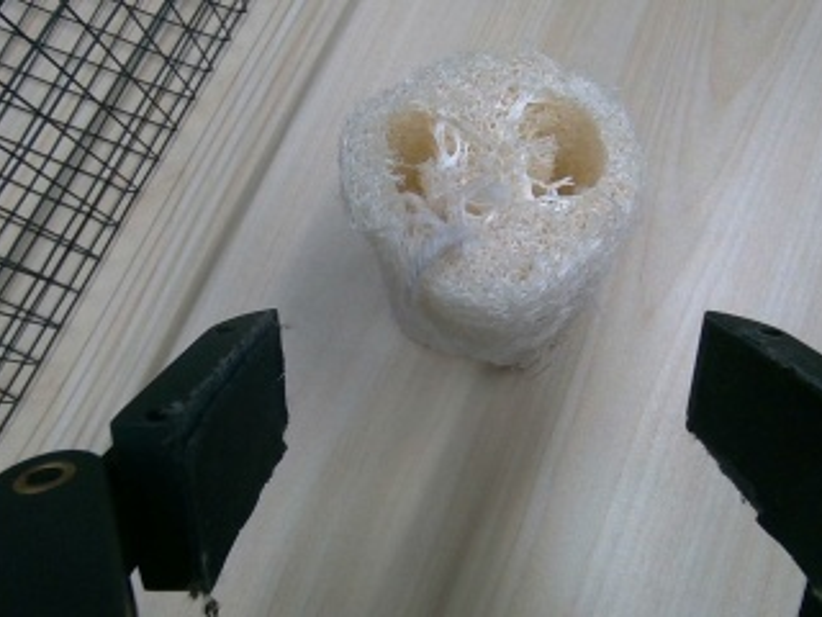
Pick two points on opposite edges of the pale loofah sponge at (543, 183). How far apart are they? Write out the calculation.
Actual span ≈ 5.6 cm
Edge pixels: (381, 260), (632, 142)
Span in pixels = √((632 − 381)² + (260 − 142)²) = 277 px
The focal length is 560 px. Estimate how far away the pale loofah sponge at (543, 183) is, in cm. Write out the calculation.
Distance from the camera = focal length × actual span / span in pixels = 560 × 5.6 / 277 = 11.3 cm
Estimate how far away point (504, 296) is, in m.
0.099
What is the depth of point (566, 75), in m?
0.118
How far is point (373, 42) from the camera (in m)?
0.207
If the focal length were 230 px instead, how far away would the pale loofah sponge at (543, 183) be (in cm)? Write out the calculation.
Distance from the camera = focal length × actual span / span in pixels = 230 × 5.6 / 277 = 4.6 cm
